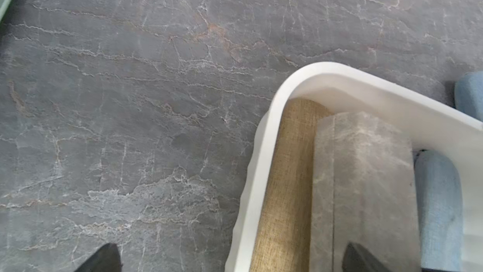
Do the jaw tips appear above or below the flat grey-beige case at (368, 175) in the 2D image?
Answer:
below
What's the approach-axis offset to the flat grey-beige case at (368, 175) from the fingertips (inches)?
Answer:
2.1 inches
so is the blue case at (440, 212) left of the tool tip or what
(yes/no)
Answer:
no
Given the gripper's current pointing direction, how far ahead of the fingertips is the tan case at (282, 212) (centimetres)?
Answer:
6.9 centimetres
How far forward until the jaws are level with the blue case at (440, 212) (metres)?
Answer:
0.096 metres
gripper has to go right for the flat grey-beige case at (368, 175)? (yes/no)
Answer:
yes
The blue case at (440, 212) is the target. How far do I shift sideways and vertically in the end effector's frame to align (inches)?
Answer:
right: 6.9 inches, down: 3.4 inches
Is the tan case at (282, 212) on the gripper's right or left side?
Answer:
right
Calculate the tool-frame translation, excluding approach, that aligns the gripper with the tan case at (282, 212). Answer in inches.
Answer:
right: 1.3 inches, down: 2.3 inches
